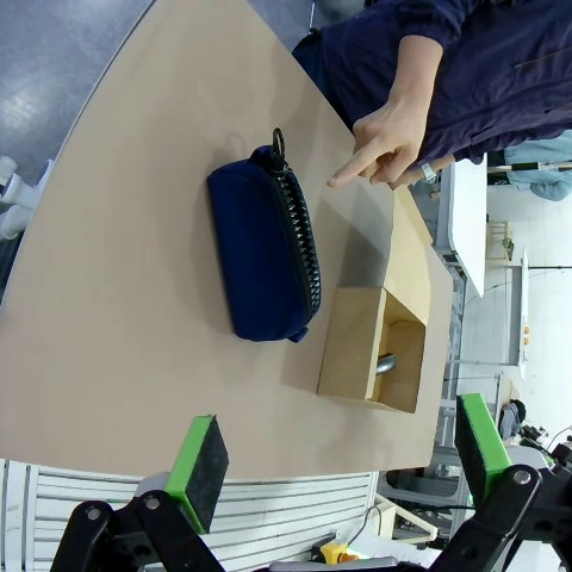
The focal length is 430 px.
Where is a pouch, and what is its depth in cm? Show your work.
Position in the image: (262, 250)
Edges: (248, 158), (283, 338)
Apparent size = sqrt((283 - 248)**2 + (338 - 158)**2) = 183 px
Physical size ~ 20.4 cm
Distance from the camera = focal length * physical size / apparent size = 430 * 20.4 / 183 = 47.9 cm
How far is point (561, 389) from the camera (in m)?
3.808
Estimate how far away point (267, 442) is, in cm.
56.3
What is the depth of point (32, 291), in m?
0.294
